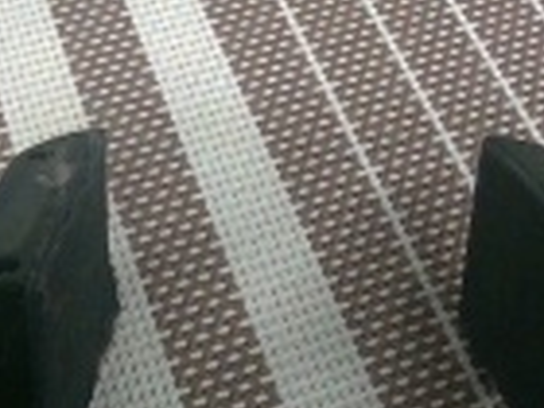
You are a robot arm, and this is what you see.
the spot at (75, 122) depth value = 119 mm
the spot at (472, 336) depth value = 106 mm
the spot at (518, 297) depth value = 83 mm
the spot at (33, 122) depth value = 118 mm
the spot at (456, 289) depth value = 112 mm
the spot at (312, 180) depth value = 117 mm
